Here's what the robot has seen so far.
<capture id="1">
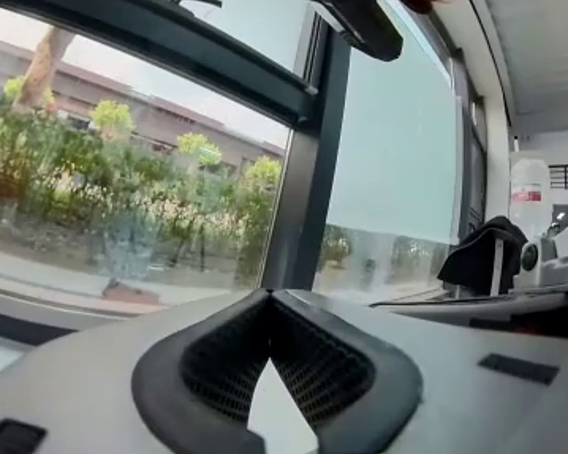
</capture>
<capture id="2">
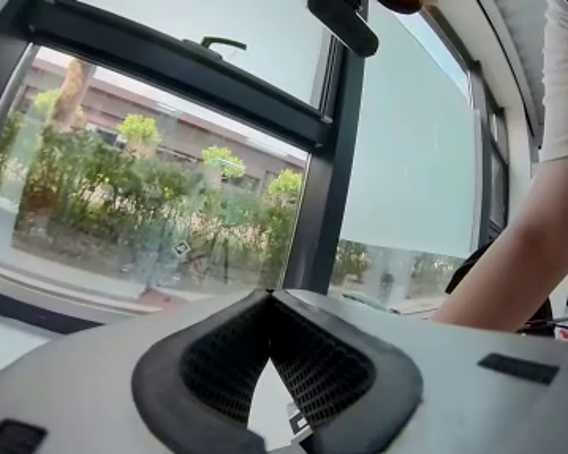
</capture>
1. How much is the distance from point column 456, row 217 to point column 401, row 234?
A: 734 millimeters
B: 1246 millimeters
A
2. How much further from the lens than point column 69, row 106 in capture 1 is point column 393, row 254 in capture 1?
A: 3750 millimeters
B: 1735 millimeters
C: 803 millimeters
C
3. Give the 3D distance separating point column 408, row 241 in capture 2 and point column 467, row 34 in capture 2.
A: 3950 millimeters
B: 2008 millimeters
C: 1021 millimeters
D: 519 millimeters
B
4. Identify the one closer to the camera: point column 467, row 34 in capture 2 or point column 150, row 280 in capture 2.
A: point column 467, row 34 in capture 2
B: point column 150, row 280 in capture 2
B
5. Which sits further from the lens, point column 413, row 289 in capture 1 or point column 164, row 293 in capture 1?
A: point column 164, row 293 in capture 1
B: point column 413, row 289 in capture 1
B
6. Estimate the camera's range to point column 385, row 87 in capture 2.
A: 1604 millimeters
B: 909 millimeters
B
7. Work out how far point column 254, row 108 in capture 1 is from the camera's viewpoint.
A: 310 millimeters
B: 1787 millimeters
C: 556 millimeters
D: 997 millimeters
C
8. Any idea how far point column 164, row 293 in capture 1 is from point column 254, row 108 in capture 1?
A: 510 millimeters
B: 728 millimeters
A
